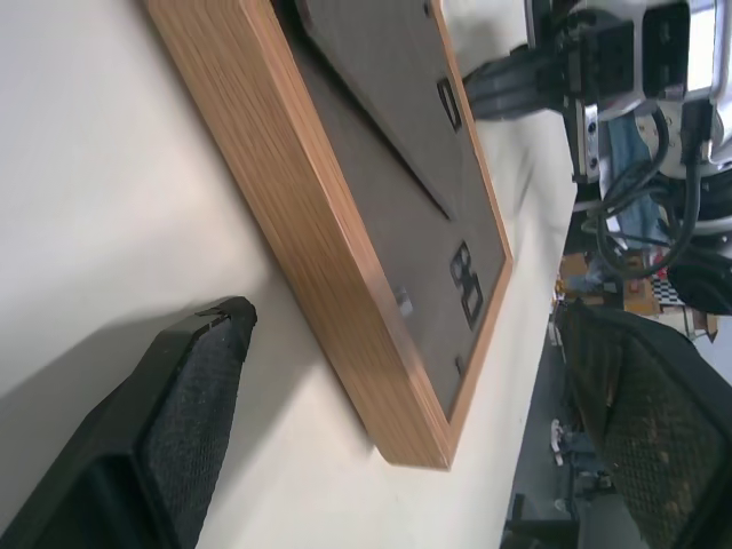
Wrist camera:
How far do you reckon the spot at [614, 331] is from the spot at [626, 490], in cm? 2.7 centimetres
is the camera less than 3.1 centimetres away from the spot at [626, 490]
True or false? false
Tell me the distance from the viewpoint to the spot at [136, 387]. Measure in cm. 6.4 centimetres
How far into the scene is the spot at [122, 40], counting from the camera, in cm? 9.0 centimetres
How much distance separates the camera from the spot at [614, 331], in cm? 7.7 centimetres
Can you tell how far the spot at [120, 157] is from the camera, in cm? 8.8 centimetres
